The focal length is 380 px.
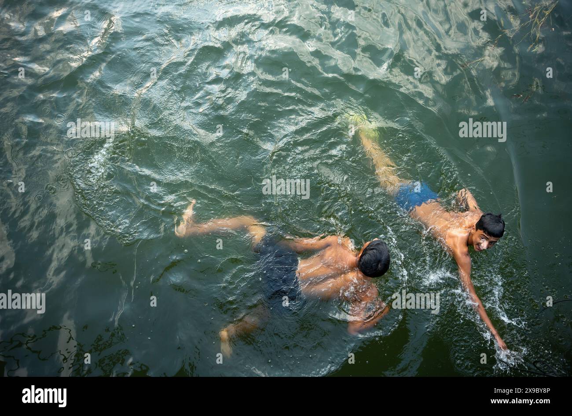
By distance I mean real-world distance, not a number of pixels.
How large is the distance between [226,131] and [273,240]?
2491 mm

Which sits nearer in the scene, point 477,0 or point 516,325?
point 516,325

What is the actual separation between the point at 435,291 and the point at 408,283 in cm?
43

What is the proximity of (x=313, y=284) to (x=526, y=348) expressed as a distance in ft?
10.5

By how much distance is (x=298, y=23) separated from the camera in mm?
8672

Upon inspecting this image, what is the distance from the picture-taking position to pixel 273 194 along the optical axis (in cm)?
655

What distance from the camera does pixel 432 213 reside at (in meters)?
6.28

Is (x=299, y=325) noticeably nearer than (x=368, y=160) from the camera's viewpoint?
Yes

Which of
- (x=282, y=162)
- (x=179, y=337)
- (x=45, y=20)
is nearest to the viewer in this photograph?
(x=179, y=337)

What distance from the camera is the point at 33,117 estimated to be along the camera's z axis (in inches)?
282

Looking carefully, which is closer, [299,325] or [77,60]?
[299,325]

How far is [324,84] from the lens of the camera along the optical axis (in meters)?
7.94

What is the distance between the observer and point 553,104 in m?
7.92

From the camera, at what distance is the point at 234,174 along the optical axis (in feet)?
22.1

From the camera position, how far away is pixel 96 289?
18.8ft

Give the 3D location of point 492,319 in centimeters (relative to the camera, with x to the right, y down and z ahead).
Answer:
(310, 167, 573)

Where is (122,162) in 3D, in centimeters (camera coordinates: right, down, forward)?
(-287, -79, 669)

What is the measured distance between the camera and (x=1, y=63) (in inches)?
310

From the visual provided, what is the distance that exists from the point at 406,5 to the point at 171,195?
7.09 meters

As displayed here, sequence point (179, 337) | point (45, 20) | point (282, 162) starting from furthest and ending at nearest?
1. point (45, 20)
2. point (282, 162)
3. point (179, 337)

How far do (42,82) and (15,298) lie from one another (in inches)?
176

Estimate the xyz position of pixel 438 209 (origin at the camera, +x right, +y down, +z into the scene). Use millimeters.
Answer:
(2520, 33, 6305)
